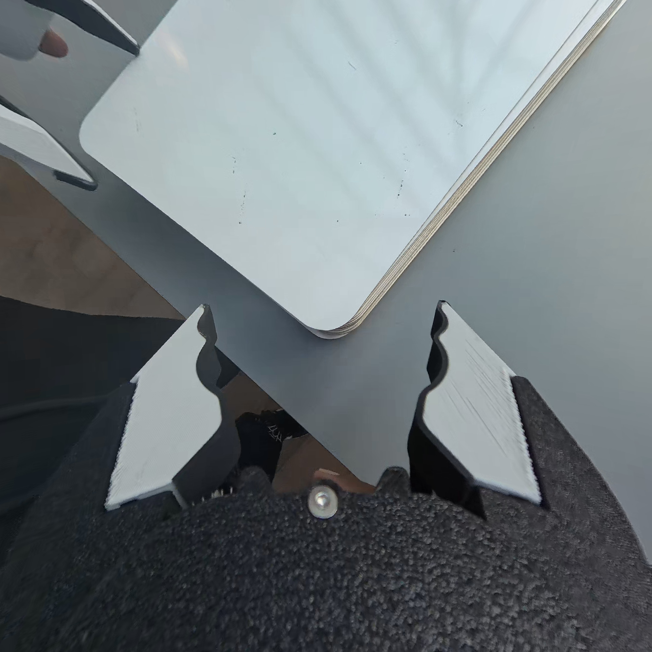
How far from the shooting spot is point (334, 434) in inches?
7.25

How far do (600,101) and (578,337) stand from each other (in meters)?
0.16

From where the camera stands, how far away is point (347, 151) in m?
0.16

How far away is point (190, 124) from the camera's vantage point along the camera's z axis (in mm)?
176

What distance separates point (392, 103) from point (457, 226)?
0.283ft

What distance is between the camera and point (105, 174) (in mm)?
231

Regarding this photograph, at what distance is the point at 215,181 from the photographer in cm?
17.0

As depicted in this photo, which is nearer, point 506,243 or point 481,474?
point 481,474

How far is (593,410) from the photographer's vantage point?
6.57 inches

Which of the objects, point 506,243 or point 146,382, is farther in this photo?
point 506,243

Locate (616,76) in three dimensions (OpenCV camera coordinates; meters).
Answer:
(0.199, -0.171, 0.187)

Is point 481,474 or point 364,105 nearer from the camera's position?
point 481,474

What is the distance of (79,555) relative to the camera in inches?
1.88

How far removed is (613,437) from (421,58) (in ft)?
0.84

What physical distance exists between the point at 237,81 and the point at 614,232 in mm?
262

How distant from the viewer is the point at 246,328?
0.657 ft

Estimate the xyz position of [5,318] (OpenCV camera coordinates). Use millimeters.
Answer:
(-247, -6, 211)

